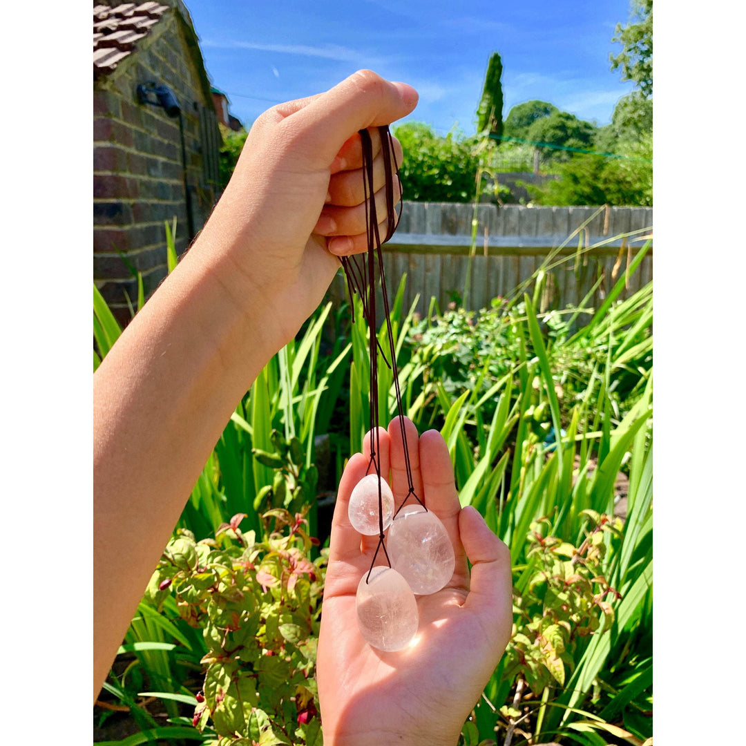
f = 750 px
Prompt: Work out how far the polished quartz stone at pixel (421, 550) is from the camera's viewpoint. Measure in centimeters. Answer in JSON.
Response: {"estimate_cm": 35.7}

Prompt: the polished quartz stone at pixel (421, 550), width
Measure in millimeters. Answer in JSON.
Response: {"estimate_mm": 30}

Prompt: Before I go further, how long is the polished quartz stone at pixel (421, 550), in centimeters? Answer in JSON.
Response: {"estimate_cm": 4.3}

